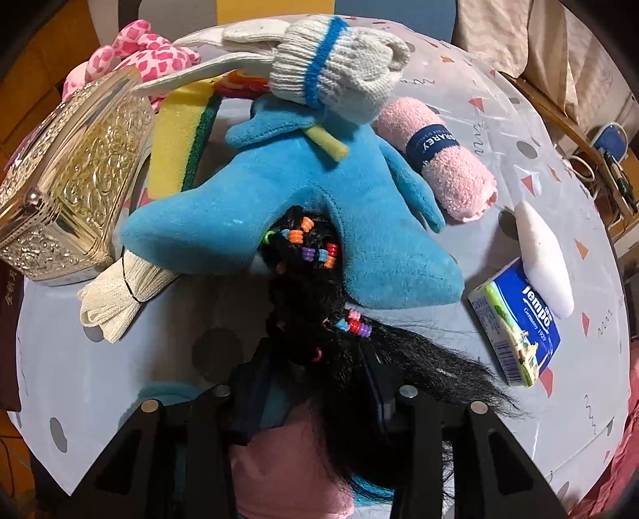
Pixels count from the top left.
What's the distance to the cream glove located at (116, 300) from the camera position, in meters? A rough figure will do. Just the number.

0.11

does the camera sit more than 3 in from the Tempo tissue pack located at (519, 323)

yes

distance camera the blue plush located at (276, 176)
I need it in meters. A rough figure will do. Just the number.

0.11

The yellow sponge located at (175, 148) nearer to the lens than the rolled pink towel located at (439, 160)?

yes

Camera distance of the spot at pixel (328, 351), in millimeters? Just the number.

102

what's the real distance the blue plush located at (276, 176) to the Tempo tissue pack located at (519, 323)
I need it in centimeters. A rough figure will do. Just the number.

16

